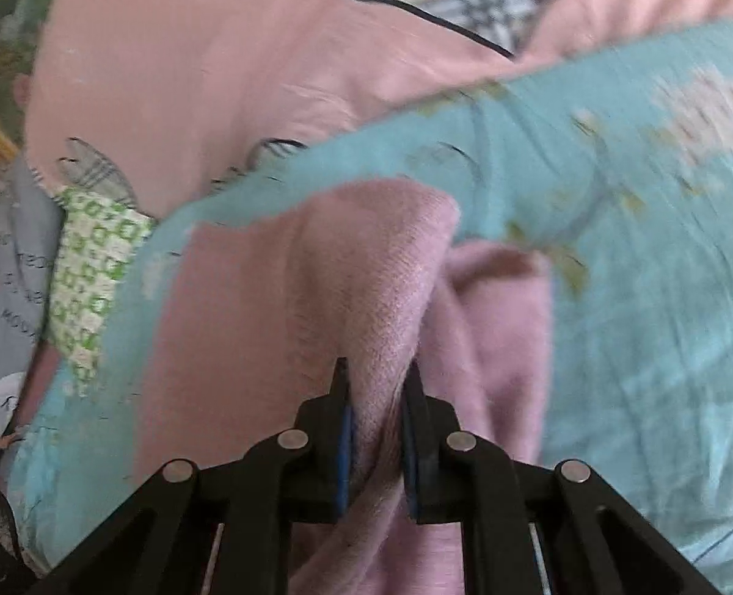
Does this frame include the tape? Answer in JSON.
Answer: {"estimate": false}
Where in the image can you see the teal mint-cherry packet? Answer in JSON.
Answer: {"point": null}
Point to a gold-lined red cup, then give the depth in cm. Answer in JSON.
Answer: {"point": null, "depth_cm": null}
